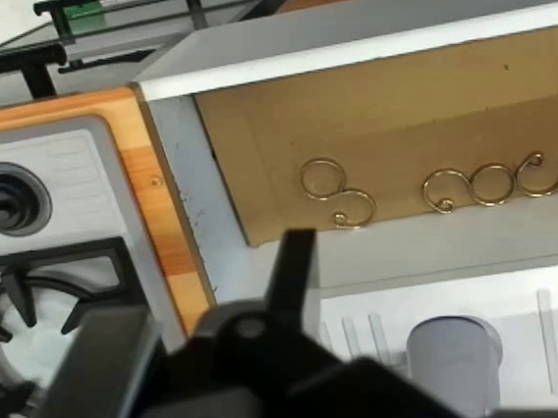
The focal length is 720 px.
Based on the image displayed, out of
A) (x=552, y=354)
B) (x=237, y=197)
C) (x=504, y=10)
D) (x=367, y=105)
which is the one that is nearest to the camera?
(x=504, y=10)

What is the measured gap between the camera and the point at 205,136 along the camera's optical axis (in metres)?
0.546

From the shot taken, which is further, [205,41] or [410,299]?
[205,41]

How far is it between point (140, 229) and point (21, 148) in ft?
0.278

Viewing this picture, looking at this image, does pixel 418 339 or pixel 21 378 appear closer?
pixel 418 339

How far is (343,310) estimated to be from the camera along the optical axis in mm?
487

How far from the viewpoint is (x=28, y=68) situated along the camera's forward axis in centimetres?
52.5

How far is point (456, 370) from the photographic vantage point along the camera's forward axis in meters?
0.441

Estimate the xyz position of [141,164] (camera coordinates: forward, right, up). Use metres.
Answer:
(0.470, -0.084, 0.028)

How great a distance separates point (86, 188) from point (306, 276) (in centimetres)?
35.6

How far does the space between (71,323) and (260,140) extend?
178mm

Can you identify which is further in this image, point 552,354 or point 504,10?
point 552,354

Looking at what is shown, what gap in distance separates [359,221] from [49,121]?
0.234 meters

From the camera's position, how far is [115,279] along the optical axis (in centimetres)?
48.6

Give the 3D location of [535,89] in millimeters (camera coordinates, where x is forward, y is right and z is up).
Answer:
(488, 182, 85)

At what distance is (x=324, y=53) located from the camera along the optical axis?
42.3cm

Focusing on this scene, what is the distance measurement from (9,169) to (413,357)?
27.8cm

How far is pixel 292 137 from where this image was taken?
542mm

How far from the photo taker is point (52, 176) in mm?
469

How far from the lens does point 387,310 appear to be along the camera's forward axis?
48.0 centimetres

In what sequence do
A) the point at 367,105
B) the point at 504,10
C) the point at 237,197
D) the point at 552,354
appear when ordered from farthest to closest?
the point at 237,197, the point at 367,105, the point at 552,354, the point at 504,10

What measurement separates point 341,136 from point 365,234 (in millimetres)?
80

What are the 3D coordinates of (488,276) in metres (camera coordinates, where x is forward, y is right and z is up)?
(0.456, 0.136, -0.044)
